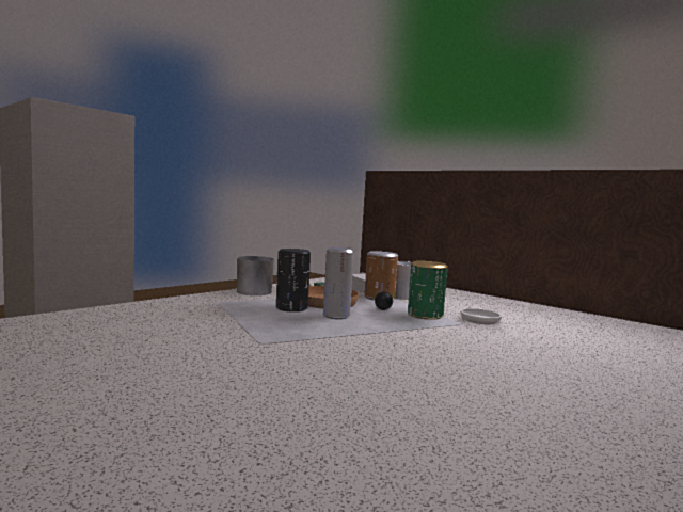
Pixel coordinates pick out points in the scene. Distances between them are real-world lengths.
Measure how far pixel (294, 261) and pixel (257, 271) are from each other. approximately 18 cm
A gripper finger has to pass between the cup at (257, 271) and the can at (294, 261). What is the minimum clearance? approximately 11 cm
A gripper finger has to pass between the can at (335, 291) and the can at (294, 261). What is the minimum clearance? approximately 4 cm
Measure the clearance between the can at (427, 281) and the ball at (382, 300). approximately 3 cm
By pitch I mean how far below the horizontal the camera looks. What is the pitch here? approximately 7 deg
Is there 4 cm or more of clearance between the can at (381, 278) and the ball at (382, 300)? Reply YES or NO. YES
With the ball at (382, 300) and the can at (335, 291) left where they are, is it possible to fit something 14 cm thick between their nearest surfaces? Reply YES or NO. NO
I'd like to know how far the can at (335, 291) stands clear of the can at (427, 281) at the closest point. approximately 13 cm
